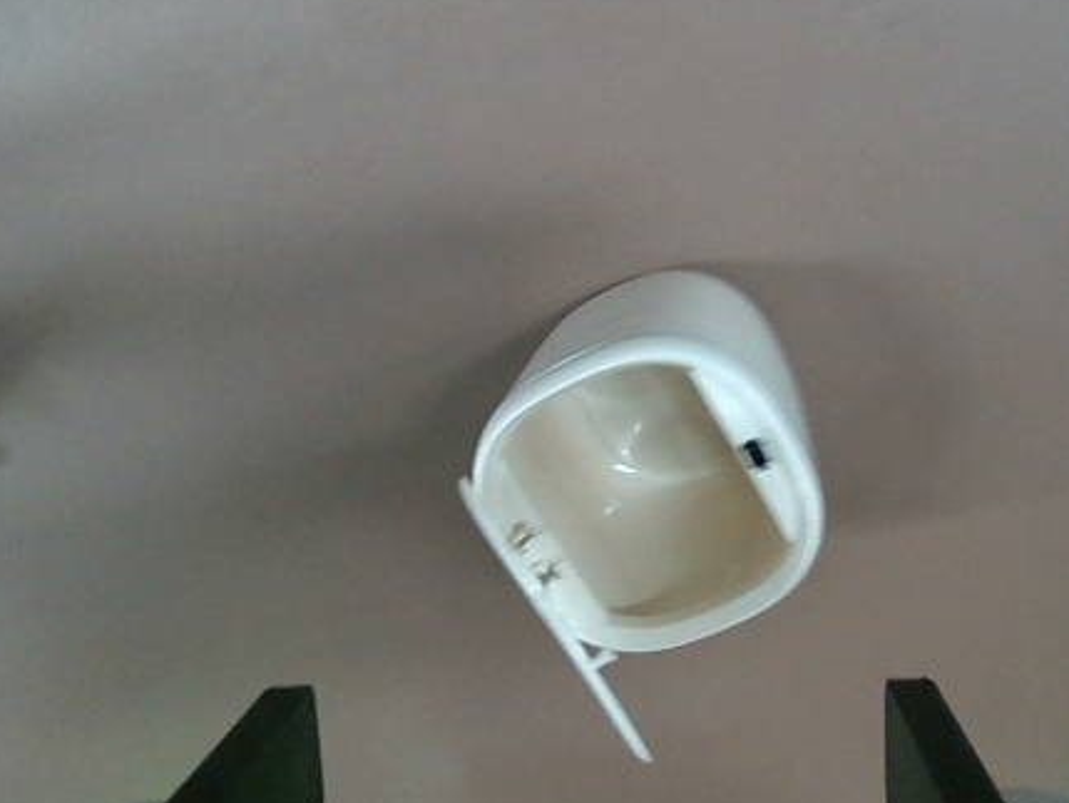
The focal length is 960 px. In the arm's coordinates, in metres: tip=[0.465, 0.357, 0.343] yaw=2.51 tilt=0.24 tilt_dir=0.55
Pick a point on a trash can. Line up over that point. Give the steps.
Trash can: pixel (642, 490)
Spot straight below the gripper: (718, 212)
Error right in the picture ≈ -0.037 m
Error up in the picture ≈ -0.135 m
Picture right, in the arm's axes = (cos(yaw), sin(yaw)) = (cos(2.51), sin(2.51)) = (-0.807, 0.590)
Picture up, in the arm's axes = (-sin(yaw), cos(yaw)) = (-0.590, -0.807)
Move = error right · picture right + error up · picture up = -0.037 · (-0.807, 0.590) + (-0.135) · (-0.590, -0.807) = (0.110, 0.087) m
New position = tip + move = (0.465, 0.357) + (0.110, 0.087) = (0.575, 0.444) m
Length of the move = √(0.110² + 0.087²) = 0.140 m
Lined up before the move (within 0.02 m)? 0.140 ≥ 0.02, so no
